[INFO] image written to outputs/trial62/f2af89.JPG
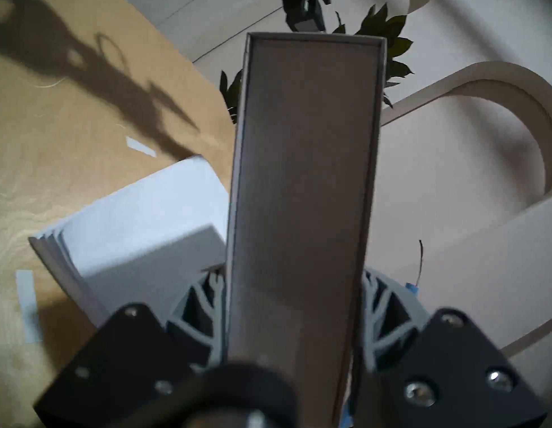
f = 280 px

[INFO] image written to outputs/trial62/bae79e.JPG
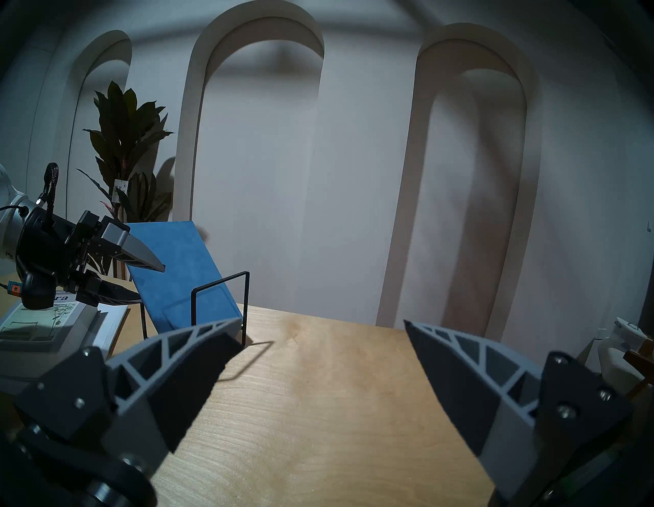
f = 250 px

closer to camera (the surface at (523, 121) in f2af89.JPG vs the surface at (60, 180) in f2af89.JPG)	the surface at (60, 180) in f2af89.JPG
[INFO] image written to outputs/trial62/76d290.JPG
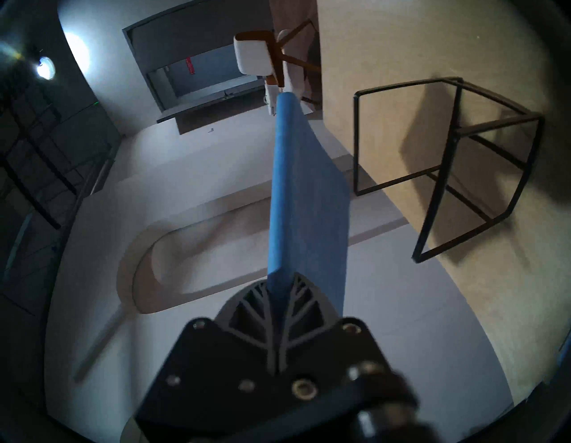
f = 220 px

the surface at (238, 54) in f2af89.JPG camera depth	198 centimeters
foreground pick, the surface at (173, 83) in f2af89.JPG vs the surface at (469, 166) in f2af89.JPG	the surface at (173, 83) in f2af89.JPG
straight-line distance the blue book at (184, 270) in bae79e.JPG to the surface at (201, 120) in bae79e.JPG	155 centimeters
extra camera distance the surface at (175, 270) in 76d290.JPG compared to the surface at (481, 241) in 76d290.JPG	140 centimeters
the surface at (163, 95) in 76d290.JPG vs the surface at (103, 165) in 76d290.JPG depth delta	143 centimeters
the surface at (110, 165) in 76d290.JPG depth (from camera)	301 centimeters
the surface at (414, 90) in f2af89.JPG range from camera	133 centimeters
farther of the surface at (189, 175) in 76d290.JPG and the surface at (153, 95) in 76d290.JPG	the surface at (153, 95) in 76d290.JPG
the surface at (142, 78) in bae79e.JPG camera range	129 centimeters
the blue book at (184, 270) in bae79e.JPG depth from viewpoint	38 centimeters
